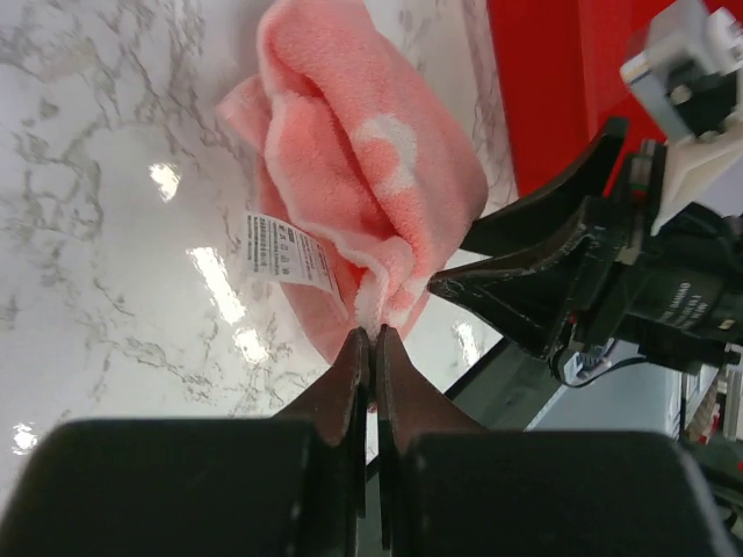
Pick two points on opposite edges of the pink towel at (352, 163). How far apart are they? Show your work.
True size: about 11.0 cm
Opposite edges: (259, 198), (458, 124)
Size in the image = sqrt((458 - 259)^2 + (198 - 124)^2) = 212 px
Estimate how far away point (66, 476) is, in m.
0.031
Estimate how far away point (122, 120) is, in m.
0.198
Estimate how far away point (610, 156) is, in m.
0.221
